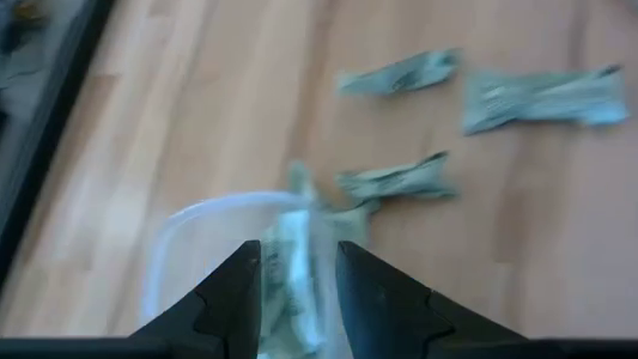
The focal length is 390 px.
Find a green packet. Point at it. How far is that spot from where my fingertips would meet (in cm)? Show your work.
Where the fingertips would meet: at (300, 258), depth ≈ 11.0 cm
Green packet: at (419, 72), depth ≈ 18.5 cm
Forward = object depth − fingertip depth = 18.5 − 11.0 = 7.5 cm
Right of the fingertips ≈ 6.4 cm
Down from the fingertips ≈ -7.6 cm
Total distance = √(forward² + right² + down²) = √(7.5² + 6.4² + (-7.6)²) = 12.4 cm
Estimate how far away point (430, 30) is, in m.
0.199
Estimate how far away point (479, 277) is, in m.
0.155
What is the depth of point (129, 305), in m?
0.242
